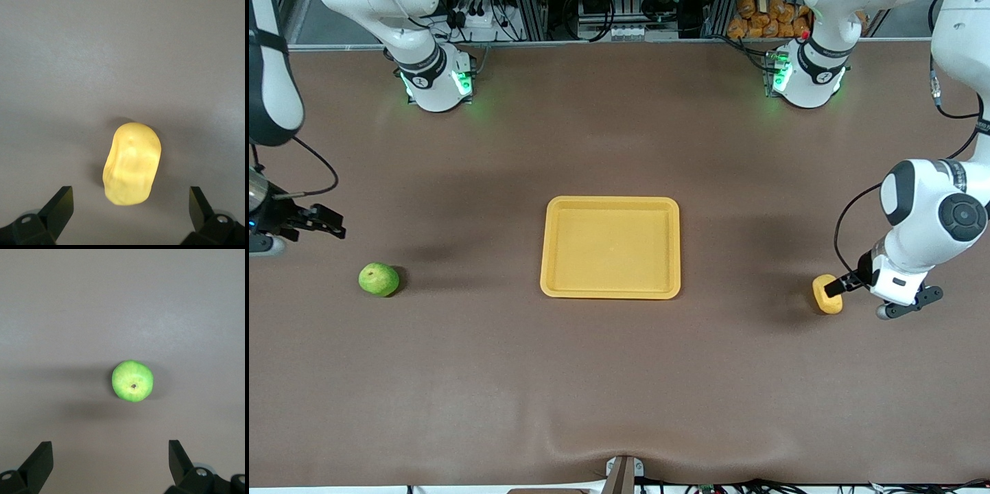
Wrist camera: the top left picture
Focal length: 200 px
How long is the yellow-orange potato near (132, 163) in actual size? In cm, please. 7.8
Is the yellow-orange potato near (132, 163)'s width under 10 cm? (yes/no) Yes
